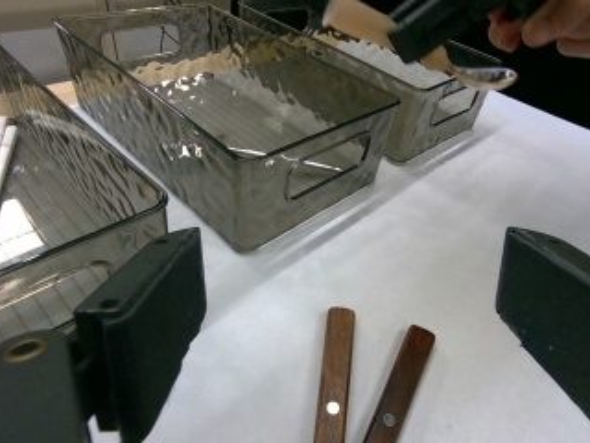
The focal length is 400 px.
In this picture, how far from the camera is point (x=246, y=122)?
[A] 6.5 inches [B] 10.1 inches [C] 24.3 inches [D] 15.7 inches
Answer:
[D]
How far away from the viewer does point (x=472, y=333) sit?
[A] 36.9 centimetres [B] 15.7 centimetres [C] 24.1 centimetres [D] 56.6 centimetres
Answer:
[C]
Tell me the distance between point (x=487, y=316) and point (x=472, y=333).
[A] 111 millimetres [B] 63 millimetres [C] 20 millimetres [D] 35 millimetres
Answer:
[C]
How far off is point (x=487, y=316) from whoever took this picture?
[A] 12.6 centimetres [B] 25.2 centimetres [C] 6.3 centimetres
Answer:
[B]
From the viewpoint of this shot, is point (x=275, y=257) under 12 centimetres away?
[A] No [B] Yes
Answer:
[A]
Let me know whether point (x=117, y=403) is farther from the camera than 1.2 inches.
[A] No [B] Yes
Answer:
[B]
